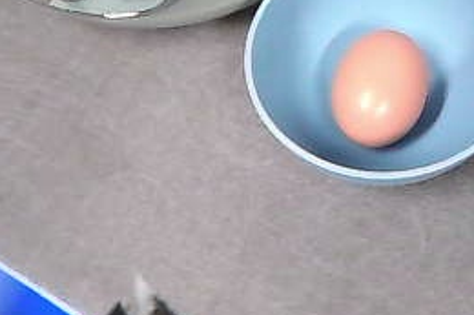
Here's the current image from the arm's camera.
Which of the plate located at (473, 22) or the egg located at (380, 88) would be the wrong answer to 'which is bigger in real life?'
1. the egg
2. the plate
-> 1. the egg
If the image were rotated by two quarter turns, would the egg located at (380, 88) sit on the right or left?
1. right
2. left
-> 2. left
